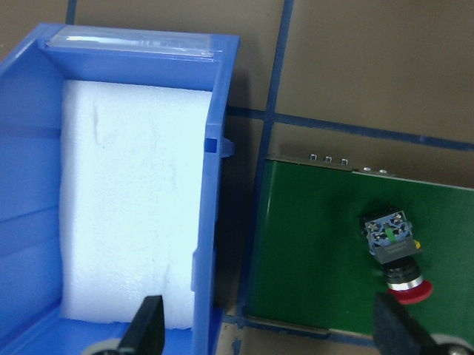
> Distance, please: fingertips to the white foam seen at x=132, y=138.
I estimate 256 millimeters.
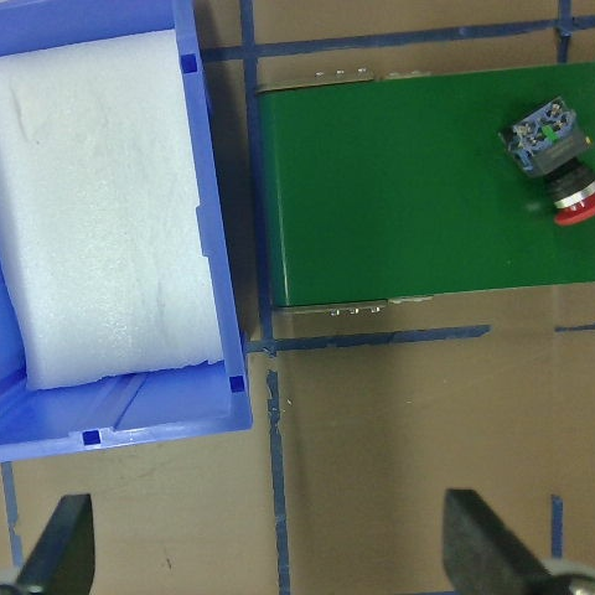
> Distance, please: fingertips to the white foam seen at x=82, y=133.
I estimate 354 millimeters.
